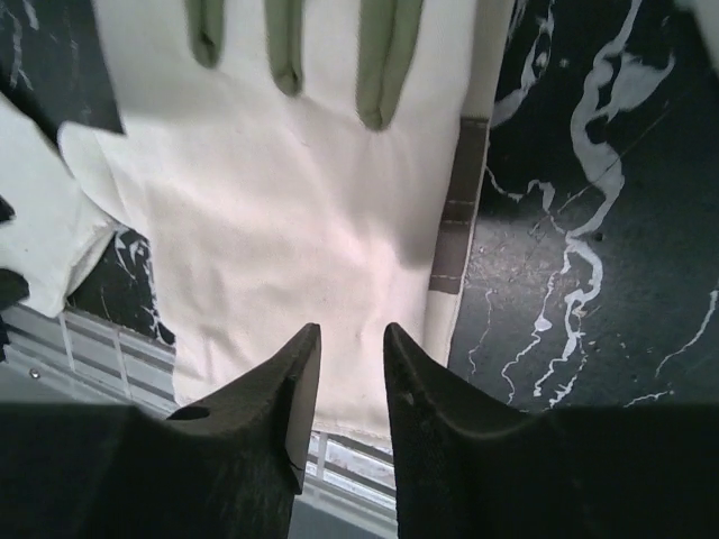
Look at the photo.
**Give me the depth of the spot at (610, 121). Give it in centimetres. Tell me briefly.**
Estimated at 15.0 cm.

**Does the camera see the spot at (36, 56) from a shorter distance than the spot at (175, 108)?**
nope

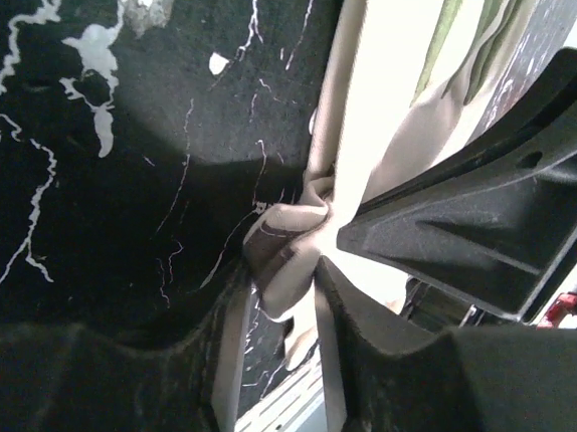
**Give me the depth of the spot at (331, 122). Give it in centimetres. Tell me briefly.**
Estimated at 14.4 cm.

**Does the camera see the spot at (18, 411) from a shorter distance than the spot at (350, 294)?**
yep

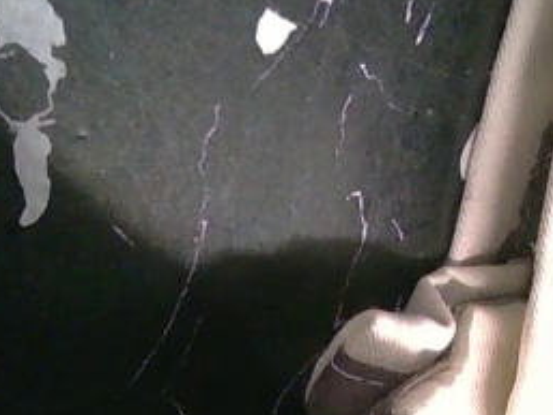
**Give me the depth of the spot at (500, 190). Give it in centimetres. Tell me briefly.**
Estimated at 14.5 cm.

**Does the camera see the spot at (130, 385) from a shorter distance than the spot at (31, 196)?**
nope

